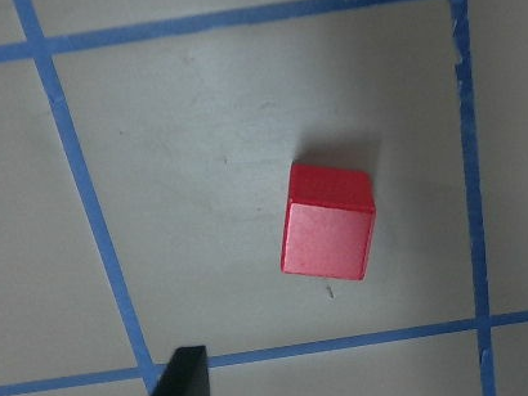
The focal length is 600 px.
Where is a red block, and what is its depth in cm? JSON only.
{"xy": [331, 210], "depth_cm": 32.6}
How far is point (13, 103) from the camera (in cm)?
34.9
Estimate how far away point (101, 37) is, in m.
0.337
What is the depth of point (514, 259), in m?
0.402
